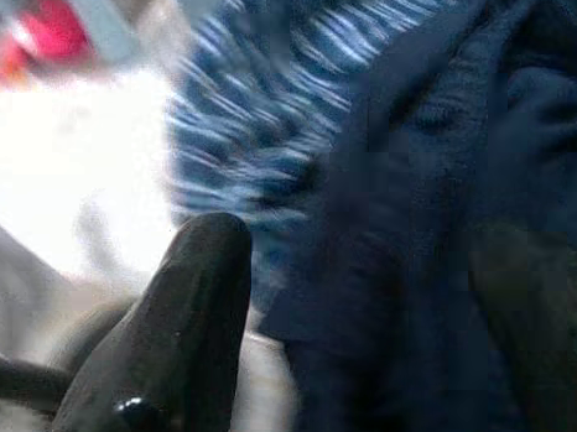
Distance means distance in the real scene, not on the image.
distance point (13, 27) to point (521, 69) = 42.2 inches
measured depth of point (411, 162) = 8.0 inches
camera range to point (11, 297) = 36.0 inches
point (175, 172) distance from lens = 9.3 inches
point (41, 37) depth = 39.9 inches
point (521, 69) distance from lens = 9.1 inches
estimated depth of point (13, 27) = 40.3 inches
